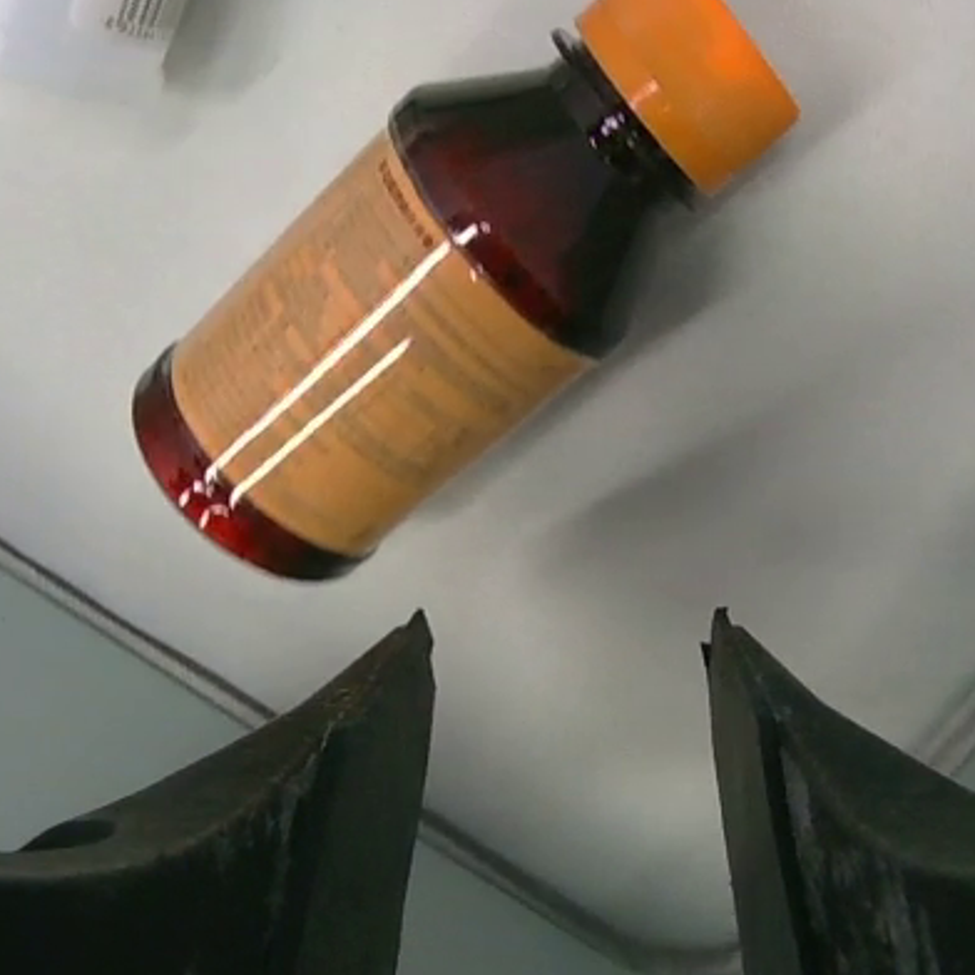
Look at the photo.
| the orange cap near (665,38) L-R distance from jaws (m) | 0.013 right |
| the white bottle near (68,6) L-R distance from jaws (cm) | 6.7 left |
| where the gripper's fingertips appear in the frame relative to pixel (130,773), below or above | above |
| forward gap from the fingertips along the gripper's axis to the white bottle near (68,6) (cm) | 5.8 |
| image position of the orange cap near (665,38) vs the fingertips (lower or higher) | higher |
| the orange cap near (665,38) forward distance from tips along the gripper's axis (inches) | 1.5 |
